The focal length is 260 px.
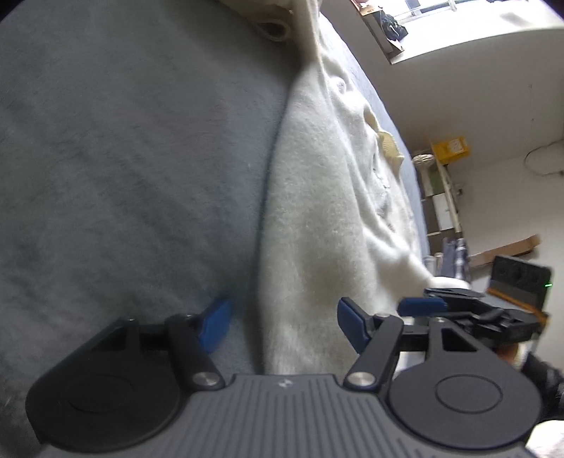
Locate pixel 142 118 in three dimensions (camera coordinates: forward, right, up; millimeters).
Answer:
(103, -67, 60)

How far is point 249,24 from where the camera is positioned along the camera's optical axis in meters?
0.19

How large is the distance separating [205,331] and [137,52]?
14.6 centimetres

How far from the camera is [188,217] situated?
122mm

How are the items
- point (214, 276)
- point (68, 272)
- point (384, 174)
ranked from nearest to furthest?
1. point (68, 272)
2. point (214, 276)
3. point (384, 174)

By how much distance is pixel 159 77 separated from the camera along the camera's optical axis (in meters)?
0.11

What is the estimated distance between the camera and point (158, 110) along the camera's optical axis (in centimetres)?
11.0

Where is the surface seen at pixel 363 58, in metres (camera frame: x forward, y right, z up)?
(1.364, 0.518, 1.218)

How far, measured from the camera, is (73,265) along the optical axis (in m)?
0.07

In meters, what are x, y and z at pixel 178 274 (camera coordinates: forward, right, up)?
(0.113, -0.048, -0.013)

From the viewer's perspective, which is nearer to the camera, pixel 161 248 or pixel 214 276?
pixel 161 248

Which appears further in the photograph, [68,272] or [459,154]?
[459,154]

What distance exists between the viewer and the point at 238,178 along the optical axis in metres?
0.15

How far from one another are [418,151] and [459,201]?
22.63 inches

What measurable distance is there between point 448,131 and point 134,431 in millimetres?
2340

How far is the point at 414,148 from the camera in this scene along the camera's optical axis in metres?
1.90

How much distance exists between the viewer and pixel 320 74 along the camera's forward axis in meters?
0.25

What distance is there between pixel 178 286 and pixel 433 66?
6.642 ft

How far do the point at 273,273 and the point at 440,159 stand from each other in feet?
6.82

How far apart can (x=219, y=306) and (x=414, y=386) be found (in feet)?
0.29

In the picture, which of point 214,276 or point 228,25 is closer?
point 214,276

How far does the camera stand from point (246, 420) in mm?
47

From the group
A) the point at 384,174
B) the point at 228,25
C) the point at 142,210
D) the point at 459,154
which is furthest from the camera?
the point at 459,154
